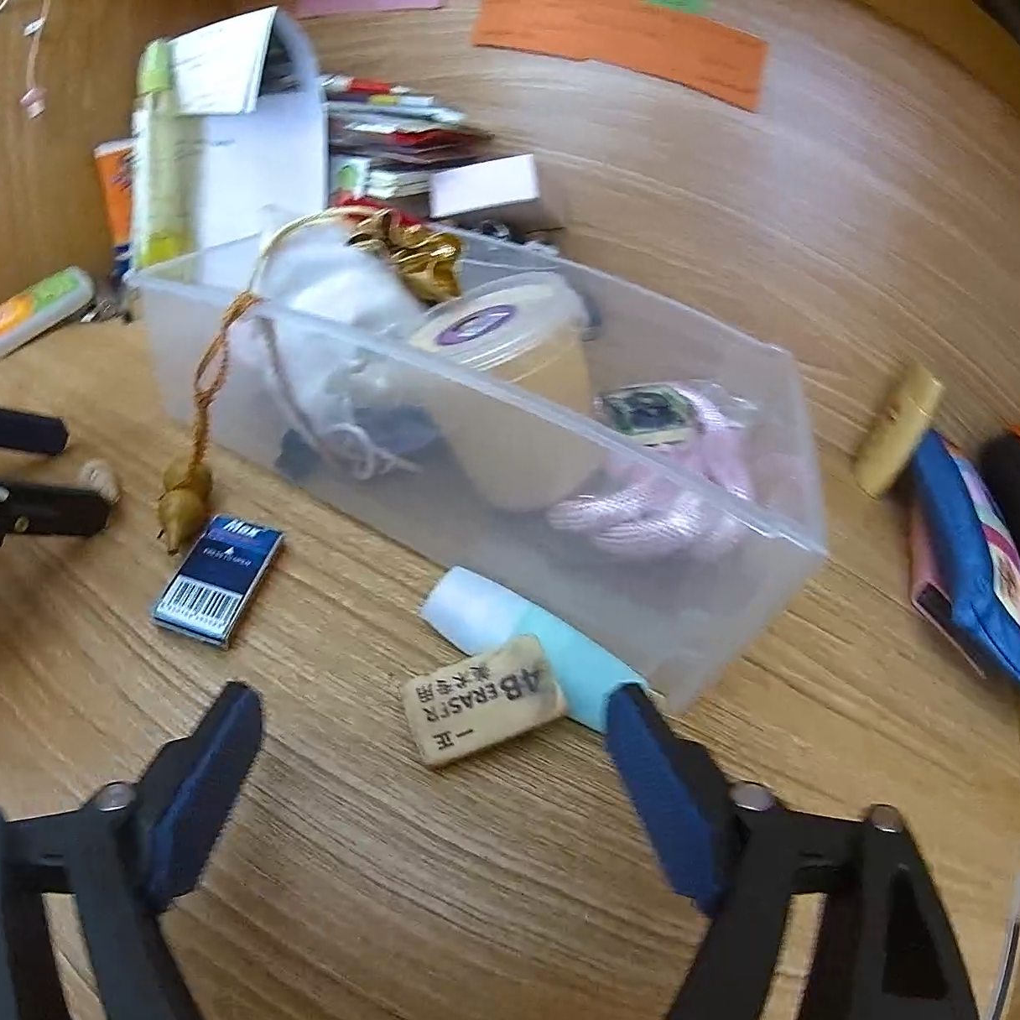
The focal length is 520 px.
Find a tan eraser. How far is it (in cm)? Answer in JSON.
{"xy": [484, 710], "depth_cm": 12.8}
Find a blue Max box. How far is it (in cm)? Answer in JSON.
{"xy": [220, 571], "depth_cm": 15.6}
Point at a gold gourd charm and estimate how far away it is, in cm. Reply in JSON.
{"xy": [184, 496], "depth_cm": 16.6}
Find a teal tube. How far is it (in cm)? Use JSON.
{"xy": [526, 623], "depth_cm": 14.8}
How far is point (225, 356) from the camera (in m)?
0.148
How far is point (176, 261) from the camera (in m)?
0.182
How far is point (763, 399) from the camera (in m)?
0.202
